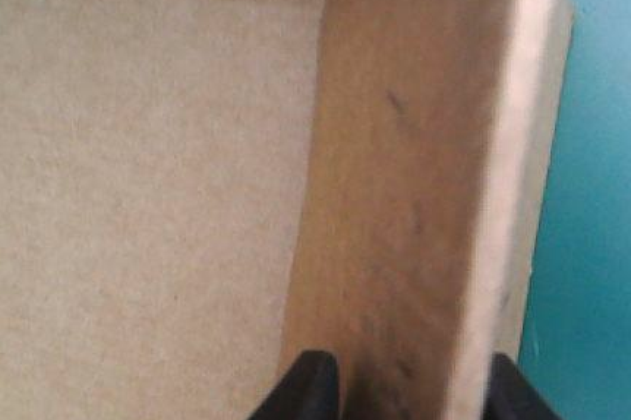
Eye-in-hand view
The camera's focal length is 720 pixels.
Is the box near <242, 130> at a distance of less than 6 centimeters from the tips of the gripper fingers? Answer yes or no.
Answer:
no
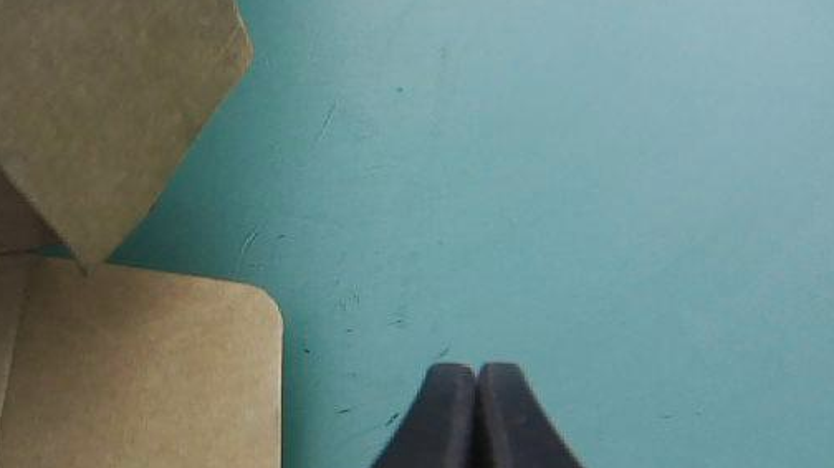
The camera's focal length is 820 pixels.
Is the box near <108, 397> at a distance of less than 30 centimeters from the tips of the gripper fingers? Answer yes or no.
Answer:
yes
